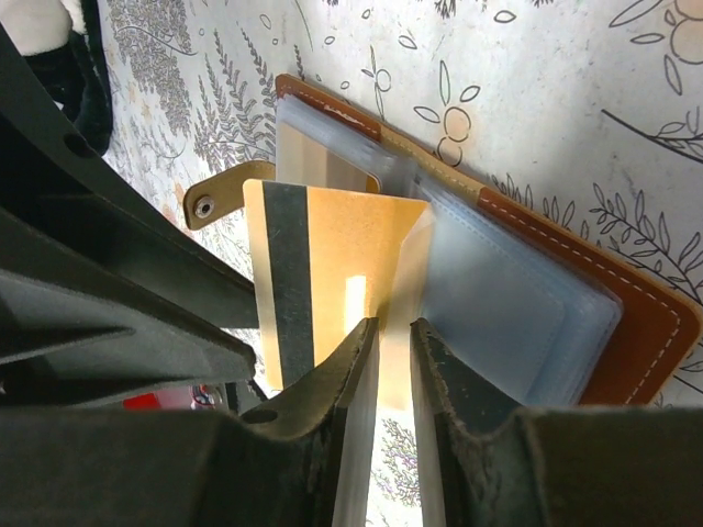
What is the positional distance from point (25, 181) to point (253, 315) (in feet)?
0.241

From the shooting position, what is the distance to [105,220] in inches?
5.74

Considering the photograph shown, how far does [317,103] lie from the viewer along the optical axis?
16.6cm

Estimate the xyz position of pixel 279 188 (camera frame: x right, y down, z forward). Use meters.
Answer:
(-0.019, -0.021, 0.132)

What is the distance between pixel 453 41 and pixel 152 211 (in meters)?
0.105

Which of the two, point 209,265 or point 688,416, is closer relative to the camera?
point 688,416

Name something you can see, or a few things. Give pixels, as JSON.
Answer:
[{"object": "raised clear sleeve page", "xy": [415, 258]}]

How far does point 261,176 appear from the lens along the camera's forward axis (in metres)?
0.213

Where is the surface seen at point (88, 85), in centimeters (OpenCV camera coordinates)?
(-22.2, -15.2, 42.5)

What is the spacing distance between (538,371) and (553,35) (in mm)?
75

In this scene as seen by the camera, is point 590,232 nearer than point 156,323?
Yes

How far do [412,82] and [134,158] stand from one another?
366 millimetres

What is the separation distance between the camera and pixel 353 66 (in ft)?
0.499

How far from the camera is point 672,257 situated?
0.089 metres

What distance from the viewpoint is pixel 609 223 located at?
0.098 metres

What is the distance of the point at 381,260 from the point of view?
0.138 meters

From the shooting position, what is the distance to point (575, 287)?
0.318 feet

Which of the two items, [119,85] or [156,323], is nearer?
[156,323]
